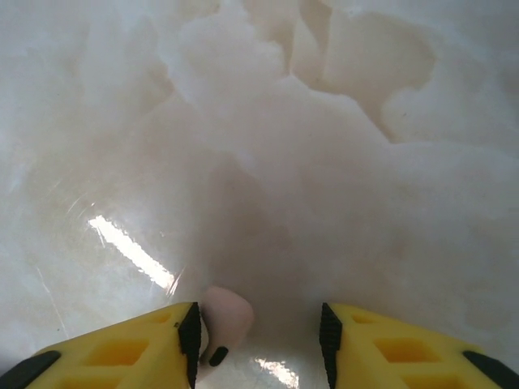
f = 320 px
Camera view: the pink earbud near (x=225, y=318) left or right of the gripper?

Left.

